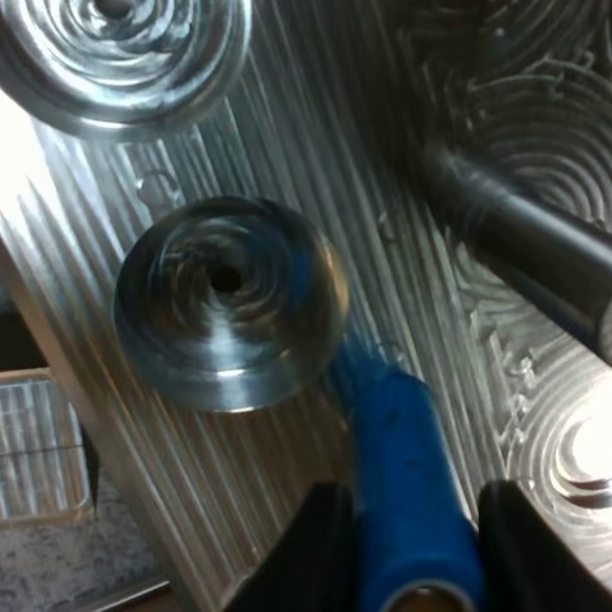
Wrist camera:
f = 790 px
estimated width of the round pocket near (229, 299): 4.1 centimetres
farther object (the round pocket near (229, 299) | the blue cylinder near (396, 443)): the round pocket
